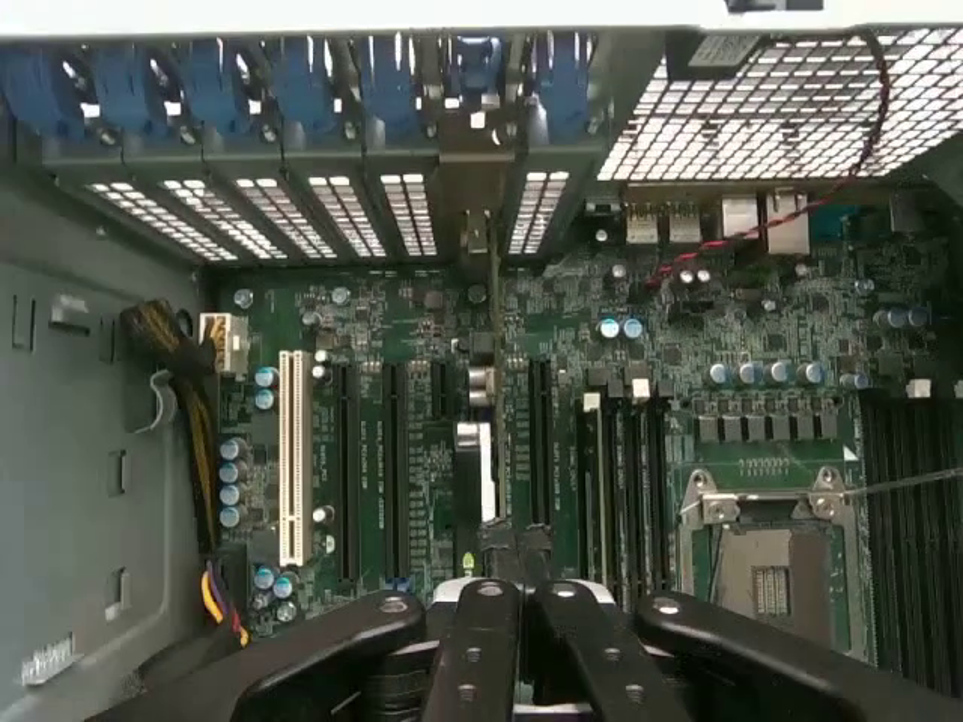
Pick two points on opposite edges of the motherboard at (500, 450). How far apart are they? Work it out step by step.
Physical size ≈ 27.1 cm
Edges: (221, 453), (862, 447)
Apparent size = √((862 − 221)² + (453 − 447)²) = 641 px
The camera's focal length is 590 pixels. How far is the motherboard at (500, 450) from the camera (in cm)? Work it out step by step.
Depth = focal length × physical size / apparent size = 590 × 27.1 / 641 = 24.9 cm
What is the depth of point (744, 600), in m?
0.245
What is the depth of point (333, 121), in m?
0.144
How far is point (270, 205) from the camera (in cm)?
18.1
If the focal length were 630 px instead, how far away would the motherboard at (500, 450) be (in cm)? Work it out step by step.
Depth = focal length × physical size / apparent size = 630 × 27.1 / 641 = 26.6 cm
